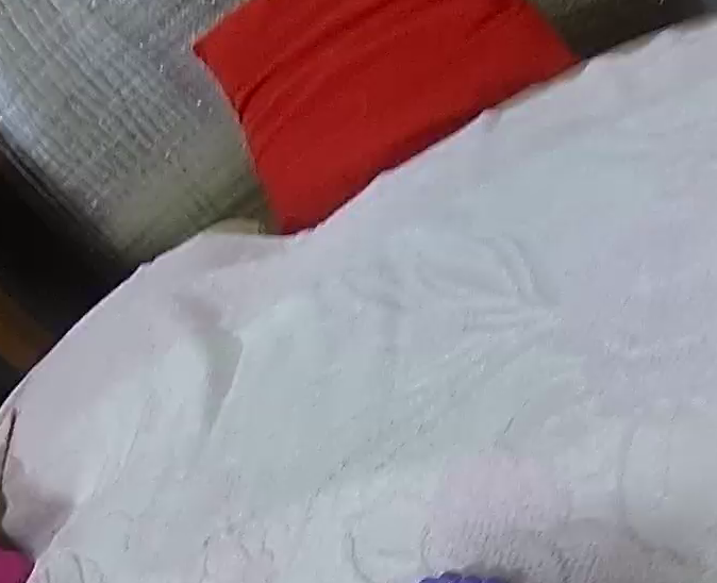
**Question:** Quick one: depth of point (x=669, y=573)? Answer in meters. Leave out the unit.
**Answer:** 0.160

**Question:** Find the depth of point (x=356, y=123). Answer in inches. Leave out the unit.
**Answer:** 30.0

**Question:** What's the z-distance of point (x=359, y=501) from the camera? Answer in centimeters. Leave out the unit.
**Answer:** 27.3

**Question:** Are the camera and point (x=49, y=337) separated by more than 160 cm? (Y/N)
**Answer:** N

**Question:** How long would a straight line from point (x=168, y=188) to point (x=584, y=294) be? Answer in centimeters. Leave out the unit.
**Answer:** 93.1

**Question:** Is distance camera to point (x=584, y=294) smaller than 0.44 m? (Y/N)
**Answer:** Y

